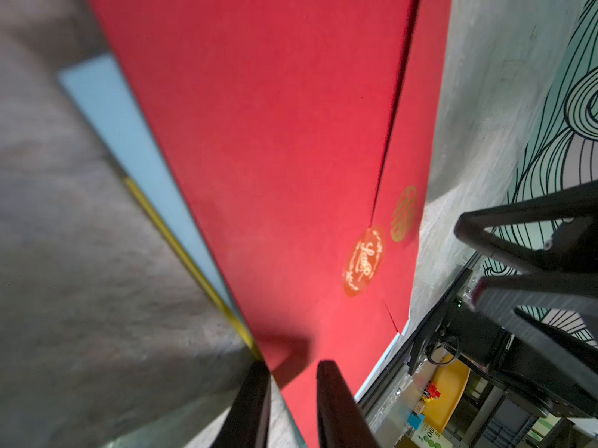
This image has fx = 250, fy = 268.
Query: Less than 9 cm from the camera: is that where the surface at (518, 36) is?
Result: No
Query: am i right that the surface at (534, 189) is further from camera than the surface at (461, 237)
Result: Yes
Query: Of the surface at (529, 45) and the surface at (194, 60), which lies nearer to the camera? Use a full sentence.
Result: Comparing how far the surface at (529, 45) and the surface at (194, 60) are from the camera, the nearer is the surface at (194, 60).
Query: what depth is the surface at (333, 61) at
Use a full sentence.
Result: Seen from the camera, the surface at (333, 61) lies at a depth of 6 cm.
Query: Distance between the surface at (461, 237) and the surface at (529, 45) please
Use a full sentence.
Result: The distance separating the surface at (461, 237) and the surface at (529, 45) is roughly 18 cm.
